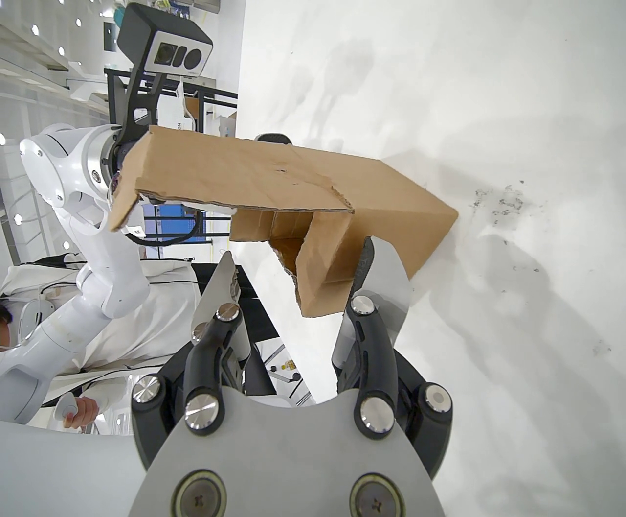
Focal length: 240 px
How do point 425,364 and point 168,351 compare, which is closer to the camera? Use a full sentence. Between point 425,364 and point 168,351, the one closer to the camera is point 425,364.
How do point 35,235 and point 171,42 compare, which is closer to the camera? Use a full sentence. Between point 35,235 and point 171,42, the one closer to the camera is point 171,42.
How do point 49,62 and point 524,319 compare, which is closer to the camera? Use a full sentence. Between point 49,62 and point 524,319, the one closer to the camera is point 524,319.
Q: distance between point 171,42 and point 49,62? Use a full sentence. A string stretched from point 171,42 to point 49,62 would measure 6172 mm.
Give me the range from the camera to point 152,180. Use a full sentence. The distance from the camera to point 152,180 is 89 mm.
From point 524,319, how far is point 35,235? Use a full sentence. Measured point to point, point 524,319 and point 35,235 are 6149 mm apart.
